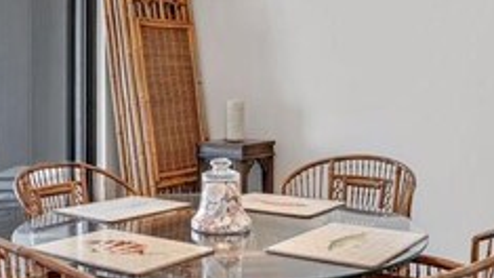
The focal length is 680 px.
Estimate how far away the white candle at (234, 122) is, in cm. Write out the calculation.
Edge pixels: (235, 99), (235, 140)
Actual size ≈ 23.7 cm
Apparent size = 140 - 99 = 41 px
Distance = focal length × actual size / apparent size = 680 × 23.7 / 41 = 393.1 cm
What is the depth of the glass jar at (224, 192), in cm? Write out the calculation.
Edge pixels: (220, 157), (220, 236)
Actual size ≈ 26.6 cm
Apparent size = 236 - 157 = 79 px
Distance = focal length × actual size / apparent size = 680 × 26.6 / 79 = 229.0 cm
